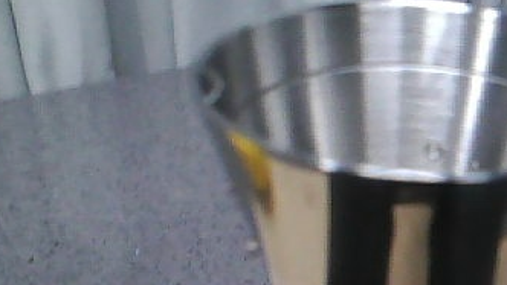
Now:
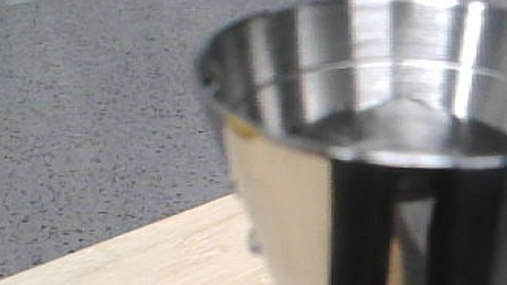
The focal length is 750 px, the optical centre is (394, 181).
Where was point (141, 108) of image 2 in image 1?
hidden
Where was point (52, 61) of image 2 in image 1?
[194, 127]
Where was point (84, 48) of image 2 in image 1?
hidden
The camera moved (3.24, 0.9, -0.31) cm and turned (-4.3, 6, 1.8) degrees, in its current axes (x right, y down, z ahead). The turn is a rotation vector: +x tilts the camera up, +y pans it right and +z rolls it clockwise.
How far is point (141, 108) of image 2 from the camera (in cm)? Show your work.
Match in image 1: hidden, so can't triangulate
Estimated depth ≈ 45.2 cm
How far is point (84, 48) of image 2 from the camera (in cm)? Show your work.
Match in image 1: hidden, so can't triangulate
Estimated depth ≈ 51.6 cm
